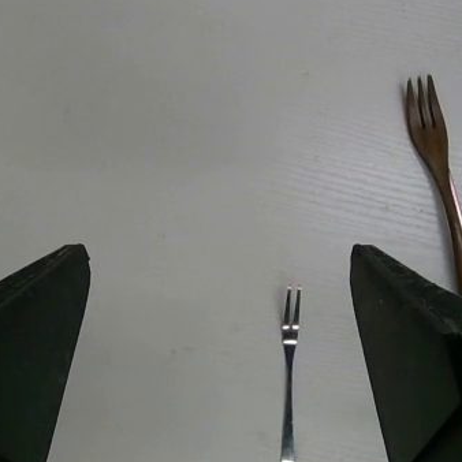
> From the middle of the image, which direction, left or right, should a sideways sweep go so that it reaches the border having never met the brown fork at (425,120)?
Left.
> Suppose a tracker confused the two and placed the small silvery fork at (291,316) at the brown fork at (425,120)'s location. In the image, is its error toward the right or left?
Right.
